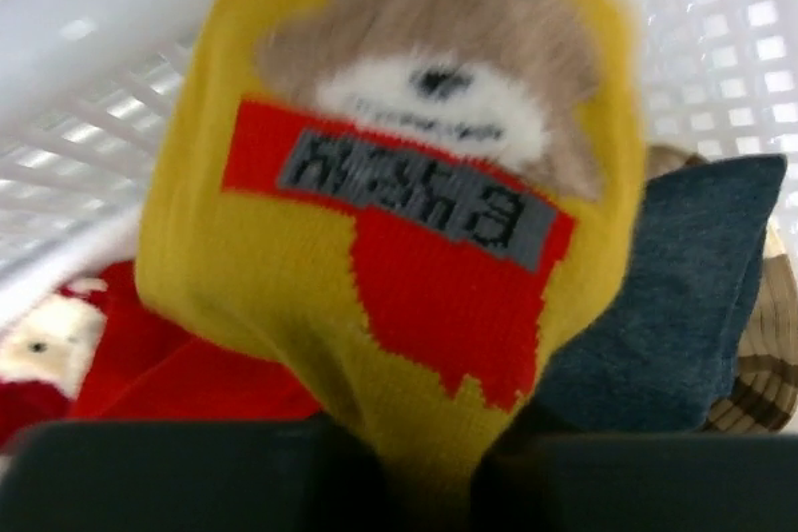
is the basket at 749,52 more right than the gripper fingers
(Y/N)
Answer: Y
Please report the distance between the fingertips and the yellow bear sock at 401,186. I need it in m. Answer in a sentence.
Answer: The gap from the gripper tips to the yellow bear sock at 401,186 is around 0.08 m.
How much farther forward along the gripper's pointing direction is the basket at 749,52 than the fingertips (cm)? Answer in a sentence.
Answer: Depth-wise, along the approach, the basket at 749,52 lies in front of the fingers by 6 cm.
